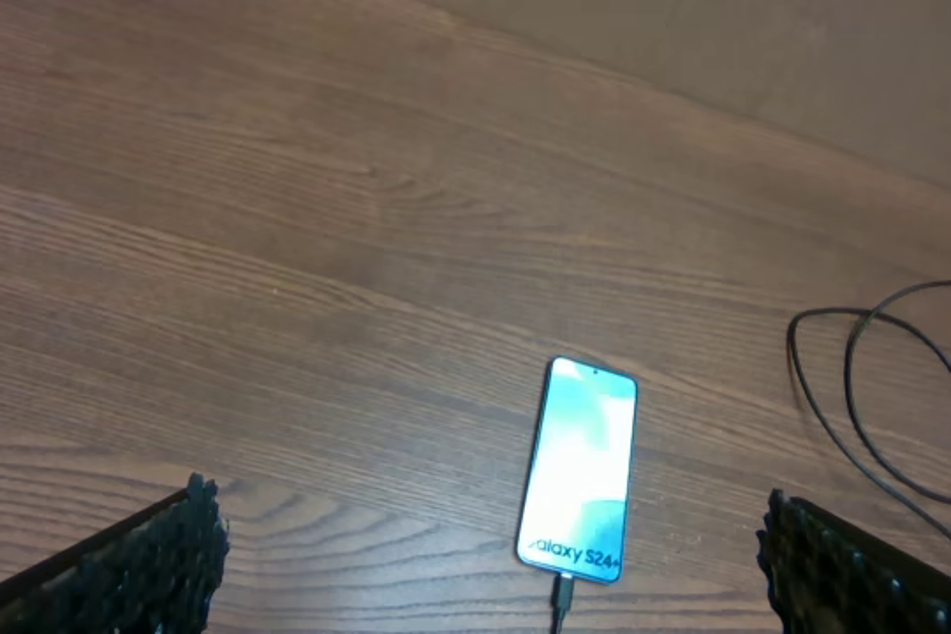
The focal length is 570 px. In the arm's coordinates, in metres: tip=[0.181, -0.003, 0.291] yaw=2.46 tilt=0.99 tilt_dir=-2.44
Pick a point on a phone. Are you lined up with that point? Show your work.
Phone: pixel (576, 495)
Going straight down, the gripper lands at: (358, 600)
Gap right in the picture ~ 0.145 m
Gap up in the picture ~ 0.071 m
Picture right, in the arm's axes = (cos(yaw), sin(yaw)) = (cos(2.46), sin(2.46)) = (-0.777, 0.630)
Picture up, in the arm's axes = (-sin(yaw), cos(yaw)) = (-0.630, -0.777)
Move = gap right * picture right + gap up * picture up = 0.145 * (-0.777, 0.630) + 0.071 * (-0.630, -0.777) = (-0.157, 0.036) m
New position = tip + move = (0.181, -0.003) + (-0.157, 0.036) = (0.024, 0.033) m
Length of the move = sqrt((-0.157)**2 + 0.036**2) = 0.161 m
Lined up (within 0.02 m)? 0.161 >= 0.02, so no
